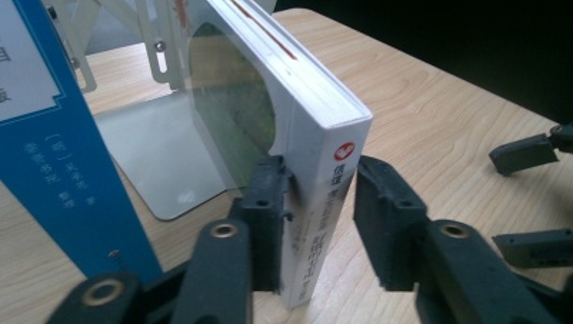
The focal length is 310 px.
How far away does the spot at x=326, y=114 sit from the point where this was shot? 7 centimetres
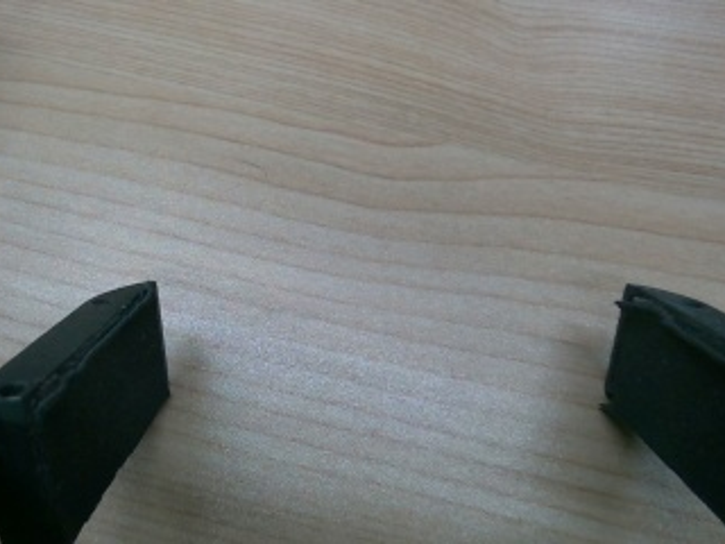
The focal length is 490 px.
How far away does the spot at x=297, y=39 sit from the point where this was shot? 14 centimetres
